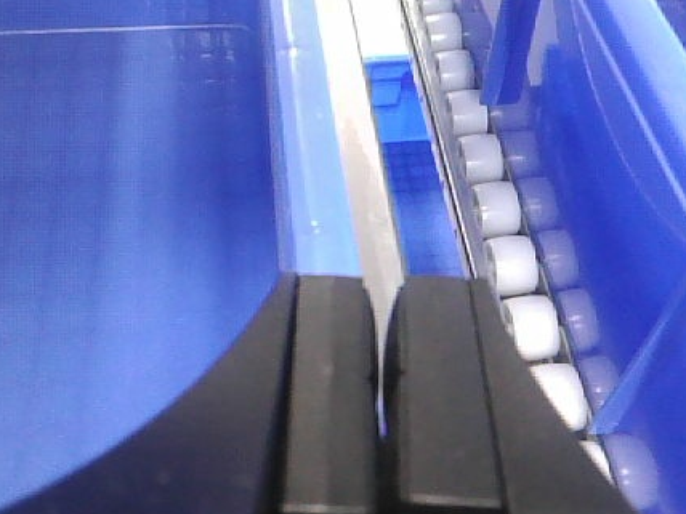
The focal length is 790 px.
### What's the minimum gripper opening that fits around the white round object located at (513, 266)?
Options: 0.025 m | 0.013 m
0.025 m

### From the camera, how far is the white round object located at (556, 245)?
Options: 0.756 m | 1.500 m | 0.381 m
0.381 m

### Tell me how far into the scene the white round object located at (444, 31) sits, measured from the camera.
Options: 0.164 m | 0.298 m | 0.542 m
0.542 m

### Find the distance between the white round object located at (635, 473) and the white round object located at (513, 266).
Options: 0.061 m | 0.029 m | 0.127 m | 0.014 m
0.127 m

